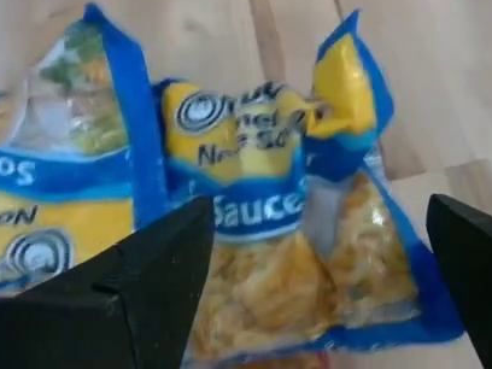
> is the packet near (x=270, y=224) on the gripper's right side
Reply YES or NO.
NO
